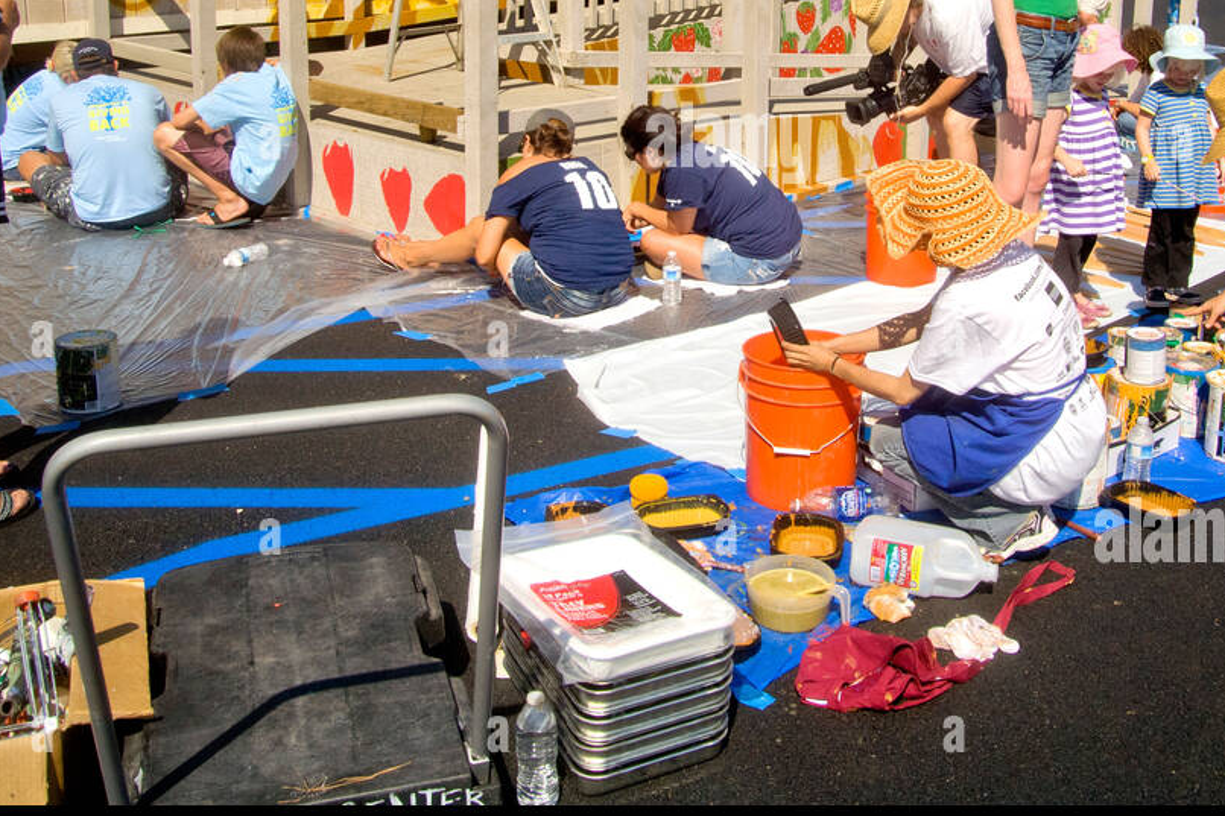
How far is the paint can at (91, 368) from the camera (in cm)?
488.7
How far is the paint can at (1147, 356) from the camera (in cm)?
476.2
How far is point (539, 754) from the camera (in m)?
2.910
